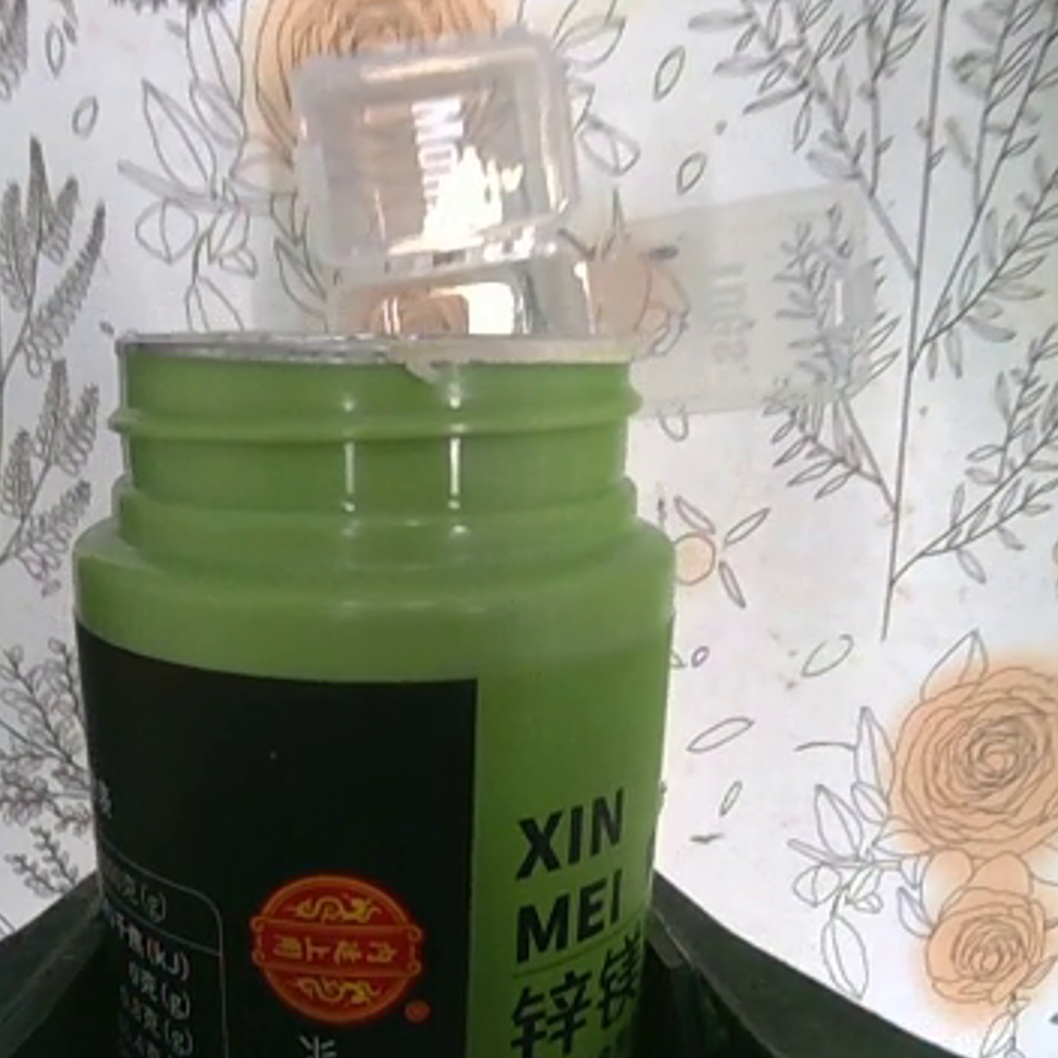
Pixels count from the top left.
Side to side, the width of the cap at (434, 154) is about 3.0 centimetres.
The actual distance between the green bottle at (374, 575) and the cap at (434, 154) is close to 11.6 centimetres.
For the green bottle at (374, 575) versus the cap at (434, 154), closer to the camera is the green bottle.
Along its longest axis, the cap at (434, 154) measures 4.4 centimetres.
